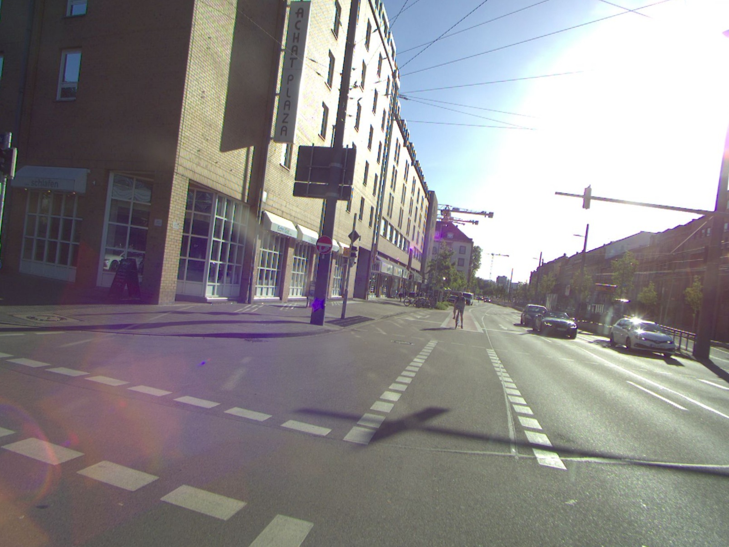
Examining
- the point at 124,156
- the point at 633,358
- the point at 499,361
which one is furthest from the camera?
the point at 633,358

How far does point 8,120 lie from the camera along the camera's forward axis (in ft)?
52.6

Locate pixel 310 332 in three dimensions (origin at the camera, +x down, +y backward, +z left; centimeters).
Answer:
(163, -1294, 157)

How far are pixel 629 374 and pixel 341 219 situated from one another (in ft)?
67.5

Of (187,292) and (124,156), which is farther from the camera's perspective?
(187,292)

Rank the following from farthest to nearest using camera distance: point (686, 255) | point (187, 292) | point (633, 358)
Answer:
point (686, 255)
point (633, 358)
point (187, 292)

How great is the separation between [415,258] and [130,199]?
65.9m

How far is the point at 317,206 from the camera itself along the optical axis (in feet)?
83.6

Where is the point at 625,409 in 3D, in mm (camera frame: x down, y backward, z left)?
(2249, -7795, -4473)

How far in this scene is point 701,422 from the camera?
7.54 meters

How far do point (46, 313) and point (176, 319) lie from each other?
2.75 m

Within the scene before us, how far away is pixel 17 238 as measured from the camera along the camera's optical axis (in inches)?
613

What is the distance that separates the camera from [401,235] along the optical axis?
58.5 meters

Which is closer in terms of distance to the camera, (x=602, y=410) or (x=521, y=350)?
(x=602, y=410)

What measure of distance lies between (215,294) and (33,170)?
7.26 m

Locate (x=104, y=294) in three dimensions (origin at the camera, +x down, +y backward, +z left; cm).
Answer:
(63, -1369, 808)

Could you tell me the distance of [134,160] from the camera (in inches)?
545

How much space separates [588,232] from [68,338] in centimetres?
4742

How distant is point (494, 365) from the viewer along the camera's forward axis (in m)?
11.4

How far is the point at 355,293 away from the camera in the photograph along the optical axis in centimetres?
4148

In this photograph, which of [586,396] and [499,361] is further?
[499,361]

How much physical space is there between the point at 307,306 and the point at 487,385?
47.1 feet

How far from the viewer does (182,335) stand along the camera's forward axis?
9643 mm
